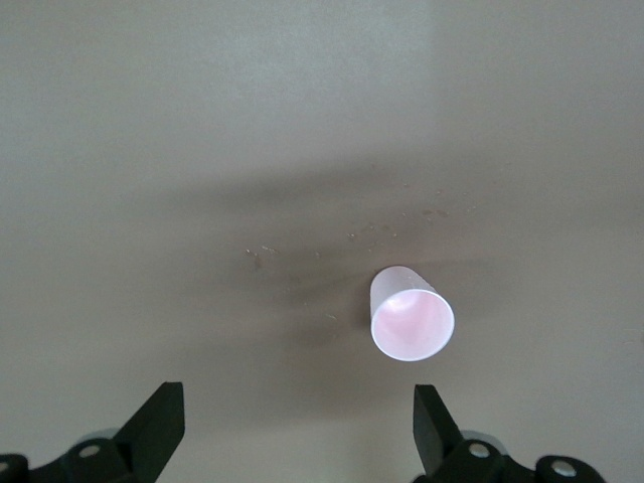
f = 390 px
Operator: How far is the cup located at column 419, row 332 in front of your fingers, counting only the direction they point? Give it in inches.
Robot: I'd say 9.0 in.
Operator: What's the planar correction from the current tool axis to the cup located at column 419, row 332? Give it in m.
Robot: The gripper should go 0.106 m right and 0.046 m down.
